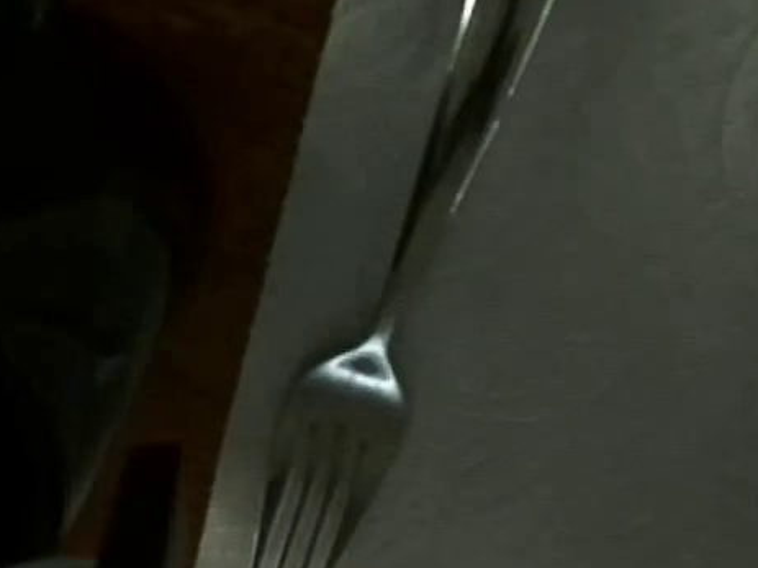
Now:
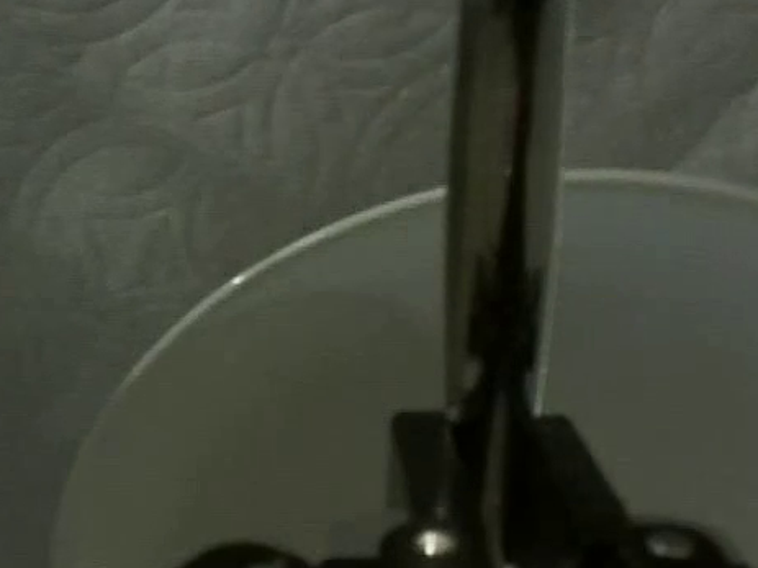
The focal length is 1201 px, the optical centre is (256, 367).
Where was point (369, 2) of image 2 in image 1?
out of view
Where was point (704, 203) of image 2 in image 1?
out of view
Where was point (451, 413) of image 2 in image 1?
moved
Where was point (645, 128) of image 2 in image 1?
out of view
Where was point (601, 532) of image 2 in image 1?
on the gripper
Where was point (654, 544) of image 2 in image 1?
on the gripper
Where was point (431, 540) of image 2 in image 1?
on the gripper
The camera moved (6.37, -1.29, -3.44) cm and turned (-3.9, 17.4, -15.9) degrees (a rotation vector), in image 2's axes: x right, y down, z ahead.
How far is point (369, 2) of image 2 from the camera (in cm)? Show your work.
In image 1: out of view, so can't triangulate
Estimated depth ≈ 22.9 cm
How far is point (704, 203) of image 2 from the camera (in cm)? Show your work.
In image 1: out of view, so can't triangulate
Estimated depth ≈ 23.1 cm
